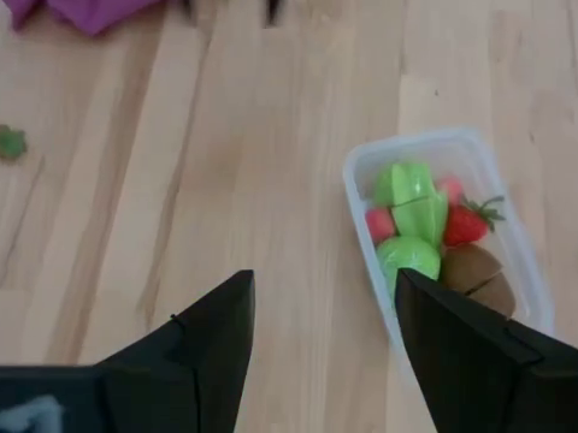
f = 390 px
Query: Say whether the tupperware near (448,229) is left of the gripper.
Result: no
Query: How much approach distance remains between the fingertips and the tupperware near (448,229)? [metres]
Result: 0.190 m
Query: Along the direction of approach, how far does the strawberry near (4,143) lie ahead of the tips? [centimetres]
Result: 21.9 cm
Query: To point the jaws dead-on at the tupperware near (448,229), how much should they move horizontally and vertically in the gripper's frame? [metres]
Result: 0.117 m to the right and 0.060 m down
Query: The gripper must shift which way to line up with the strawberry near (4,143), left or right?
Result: left
